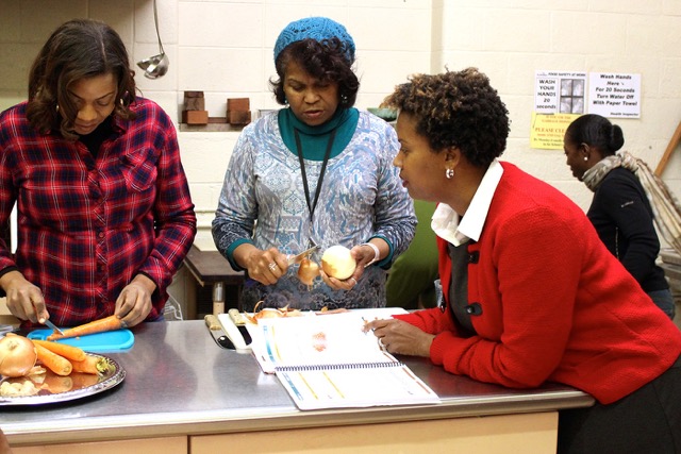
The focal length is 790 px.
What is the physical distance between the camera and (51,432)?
4.46 ft

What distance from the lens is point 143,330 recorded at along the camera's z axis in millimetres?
2006

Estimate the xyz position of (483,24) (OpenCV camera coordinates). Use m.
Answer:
(0.73, -1.03, 4.04)

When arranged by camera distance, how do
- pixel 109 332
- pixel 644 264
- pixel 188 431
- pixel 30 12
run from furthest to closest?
pixel 30 12 → pixel 644 264 → pixel 109 332 → pixel 188 431

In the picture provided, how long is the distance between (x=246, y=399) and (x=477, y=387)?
48cm

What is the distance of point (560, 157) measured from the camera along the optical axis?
13.9 feet

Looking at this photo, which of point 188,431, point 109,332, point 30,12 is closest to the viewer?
point 188,431

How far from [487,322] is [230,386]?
0.56 metres

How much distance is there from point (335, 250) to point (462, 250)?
0.37 m

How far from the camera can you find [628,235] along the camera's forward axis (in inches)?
120

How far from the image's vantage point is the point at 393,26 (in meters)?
4.09

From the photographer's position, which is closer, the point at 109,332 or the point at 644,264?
the point at 109,332

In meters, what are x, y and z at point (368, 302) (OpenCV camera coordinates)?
(0.08, 0.21, 2.23)

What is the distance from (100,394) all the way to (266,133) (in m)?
0.93

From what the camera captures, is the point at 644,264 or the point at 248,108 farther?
the point at 248,108

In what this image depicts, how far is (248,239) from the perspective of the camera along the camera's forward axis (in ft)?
7.12

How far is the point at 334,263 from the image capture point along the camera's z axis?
1.98 metres

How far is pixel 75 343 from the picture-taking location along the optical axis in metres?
1.83

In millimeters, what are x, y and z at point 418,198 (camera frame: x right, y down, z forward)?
(175, -64, 1769)

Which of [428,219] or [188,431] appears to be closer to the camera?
[188,431]

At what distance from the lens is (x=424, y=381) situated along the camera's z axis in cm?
167

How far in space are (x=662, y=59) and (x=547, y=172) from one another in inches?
35.5

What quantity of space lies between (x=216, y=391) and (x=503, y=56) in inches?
118
